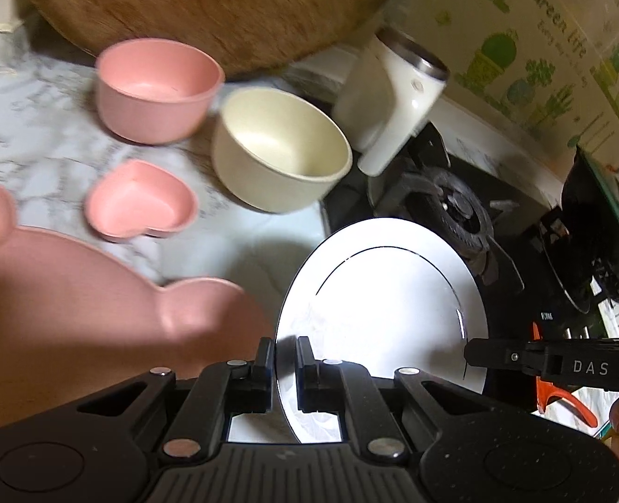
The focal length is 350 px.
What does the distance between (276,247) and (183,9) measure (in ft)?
0.817

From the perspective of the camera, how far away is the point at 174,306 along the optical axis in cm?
18.6

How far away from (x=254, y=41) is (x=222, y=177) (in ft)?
0.562

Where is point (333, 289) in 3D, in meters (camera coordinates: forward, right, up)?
(0.188, 0.013, -0.020)

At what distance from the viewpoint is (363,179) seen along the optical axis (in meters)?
0.368

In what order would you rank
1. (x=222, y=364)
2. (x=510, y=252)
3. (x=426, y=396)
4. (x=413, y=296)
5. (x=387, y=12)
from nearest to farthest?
(x=426, y=396) < (x=222, y=364) < (x=413, y=296) < (x=387, y=12) < (x=510, y=252)

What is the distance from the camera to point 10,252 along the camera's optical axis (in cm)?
15.3

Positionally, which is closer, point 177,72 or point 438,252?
point 438,252

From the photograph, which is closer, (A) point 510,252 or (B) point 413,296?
(B) point 413,296

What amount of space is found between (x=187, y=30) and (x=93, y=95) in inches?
4.49

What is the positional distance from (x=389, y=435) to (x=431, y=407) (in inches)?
0.62

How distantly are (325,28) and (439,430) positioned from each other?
0.375 m

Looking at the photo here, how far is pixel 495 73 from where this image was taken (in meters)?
0.497

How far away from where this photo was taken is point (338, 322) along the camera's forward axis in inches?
7.36

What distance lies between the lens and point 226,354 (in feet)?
0.643

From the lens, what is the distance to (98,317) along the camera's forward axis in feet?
0.566

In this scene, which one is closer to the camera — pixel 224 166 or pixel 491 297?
pixel 224 166

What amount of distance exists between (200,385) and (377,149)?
288 mm

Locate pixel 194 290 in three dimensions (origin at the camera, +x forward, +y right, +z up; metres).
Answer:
(0.193, -0.066, -0.023)

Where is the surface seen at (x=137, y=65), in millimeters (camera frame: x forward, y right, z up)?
(270, -161, 181)

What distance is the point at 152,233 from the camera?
221mm

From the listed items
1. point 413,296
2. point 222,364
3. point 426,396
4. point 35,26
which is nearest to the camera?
point 426,396

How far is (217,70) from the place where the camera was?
27.7 centimetres
